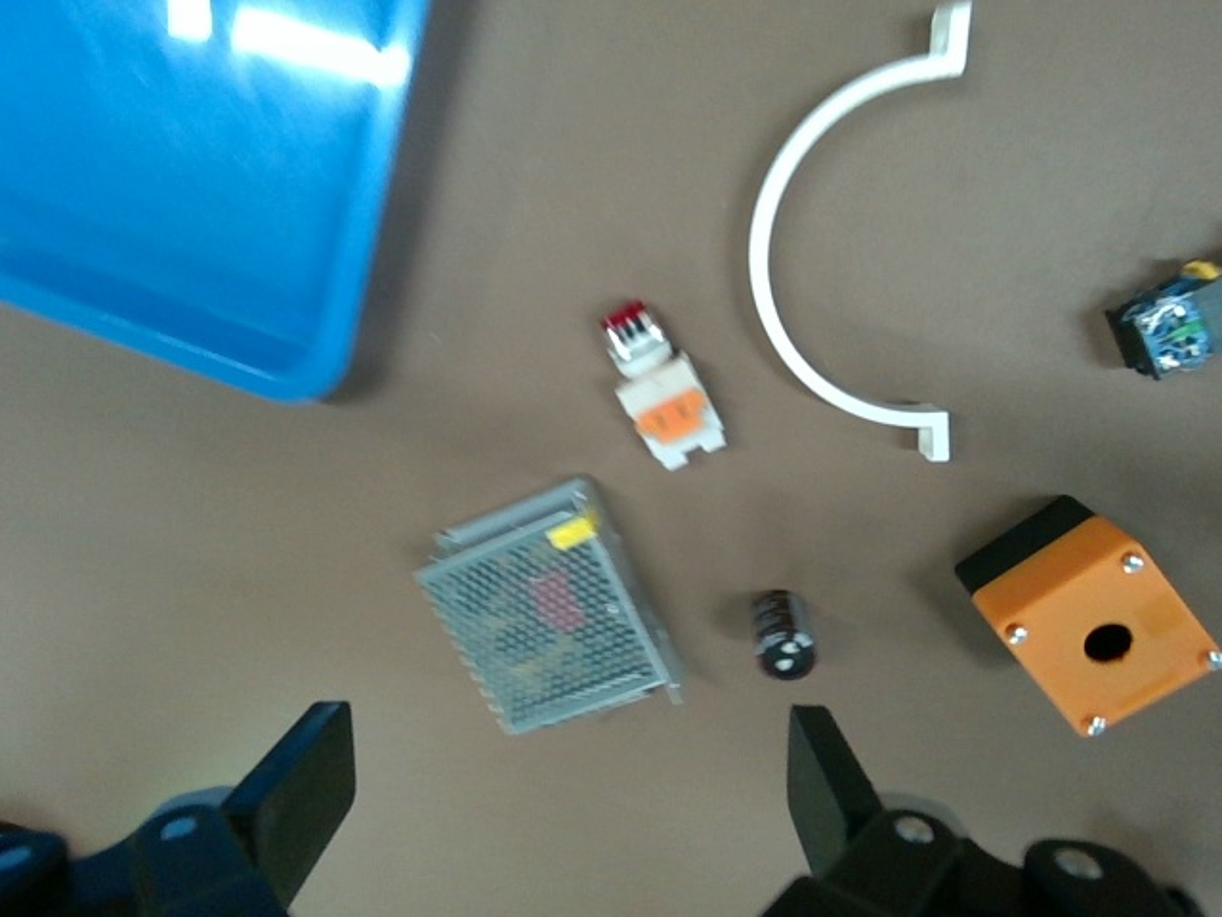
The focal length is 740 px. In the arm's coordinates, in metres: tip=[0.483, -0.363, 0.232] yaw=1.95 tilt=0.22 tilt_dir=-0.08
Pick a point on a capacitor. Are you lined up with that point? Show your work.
Capacitor: at (778, 610)
Where the gripper would land: (641, 454)
Error right in the picture: about 0.073 m
Error up in the picture: about -0.080 m
Picture right, in the arm's axes = (cos(yaw), sin(yaw)) = (cos(1.95), sin(1.95)) = (-0.370, 0.929)
Picture up, in the arm's axes = (-sin(yaw), cos(yaw)) = (-0.929, -0.370)
Move = error right * picture right + error up * picture up = 0.073 * (-0.370, 0.929) + (-0.080) * (-0.929, -0.370) = (0.047, 0.097) m
New position = tip + move = (0.483, -0.363) + (0.047, 0.097) = (0.530, -0.266) m
Length of the move = sqrt(0.047^2 + 0.097^2) = 0.108 m
Lined up (within 0.02 m)? 0.108 >= 0.02, so no
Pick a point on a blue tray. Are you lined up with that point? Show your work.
Blue tray: at (197, 148)
Where the gripper would land: (641, 454)
Error right in the picture: about -0.221 m
Error up in the picture: about 0.160 m
Picture right, in the arm's axes = (cos(yaw), sin(yaw)) = (cos(1.95), sin(1.95)) = (-0.370, 0.929)
Picture up, in the arm's axes = (-sin(yaw), cos(yaw)) = (-0.929, -0.370)
Move = error right * picture right + error up * picture up = -0.221 * (-0.370, 0.929) + 0.160 * (-0.929, -0.370) = (-0.067, -0.265) m
New position = tip + move = (0.483, -0.363) + (-0.067, -0.265) = (0.416, -0.628) m
Length of the move = sqrt((-0.067)^2 + (-0.265)^2) = 0.273 m
Lined up (within 0.02 m)? 0.273 >= 0.02, so no
